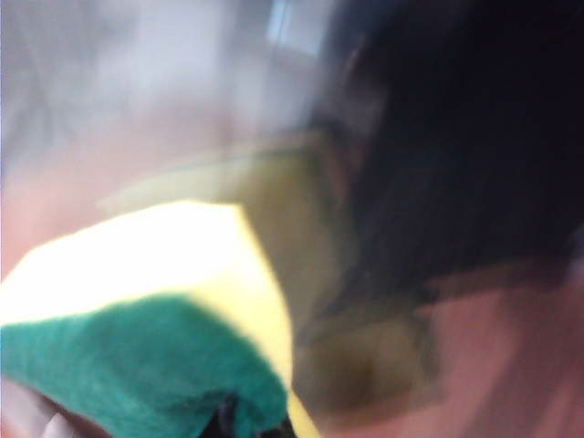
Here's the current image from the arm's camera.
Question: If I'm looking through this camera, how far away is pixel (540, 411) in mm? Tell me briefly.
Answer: The depth of pixel (540, 411) is 462 mm.

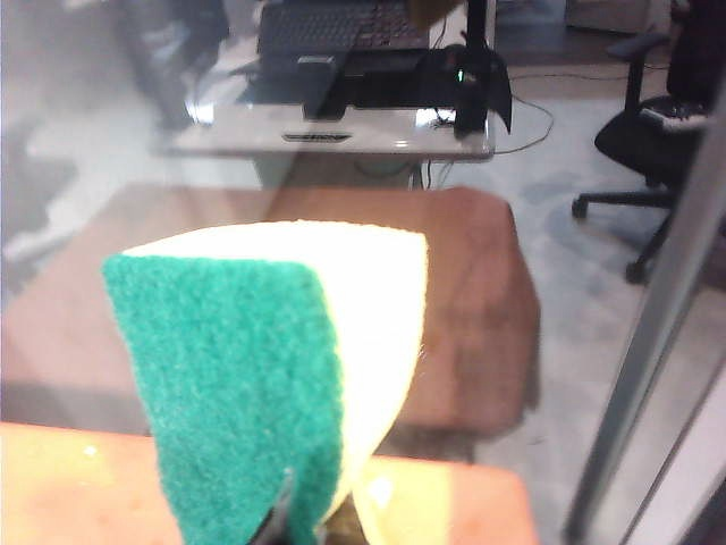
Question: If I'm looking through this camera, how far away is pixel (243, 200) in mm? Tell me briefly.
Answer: The depth of pixel (243, 200) is 947 mm.

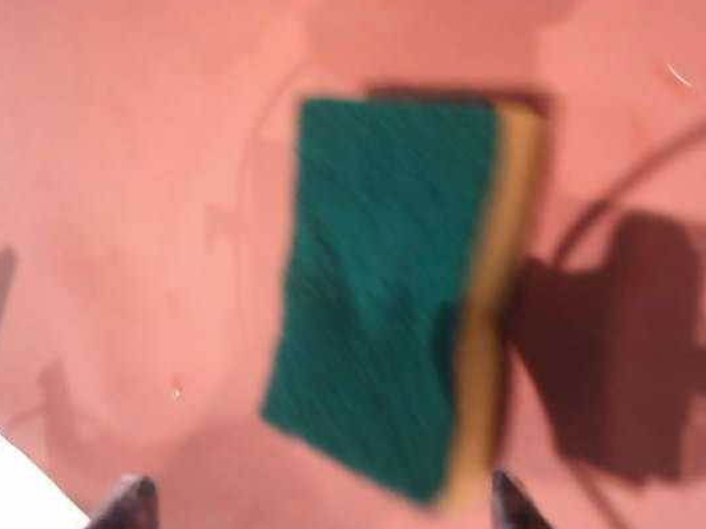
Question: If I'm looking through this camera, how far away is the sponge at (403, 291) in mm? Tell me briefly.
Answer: The depth of the sponge at (403, 291) is 166 mm.

